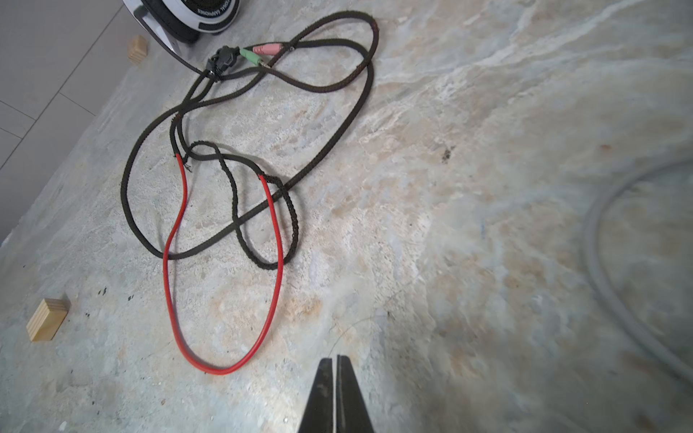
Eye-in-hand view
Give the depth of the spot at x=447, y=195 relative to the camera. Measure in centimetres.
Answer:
13.3 cm
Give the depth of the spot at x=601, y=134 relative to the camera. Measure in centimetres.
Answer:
11.4 cm
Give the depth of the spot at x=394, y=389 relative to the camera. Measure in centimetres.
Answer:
11.4 cm
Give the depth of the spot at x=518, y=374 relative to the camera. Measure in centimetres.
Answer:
9.8 cm
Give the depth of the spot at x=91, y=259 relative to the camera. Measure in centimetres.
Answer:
27.2 cm
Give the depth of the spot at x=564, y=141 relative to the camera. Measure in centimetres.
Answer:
11.9 cm
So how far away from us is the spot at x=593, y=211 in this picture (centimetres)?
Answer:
10.5 cm
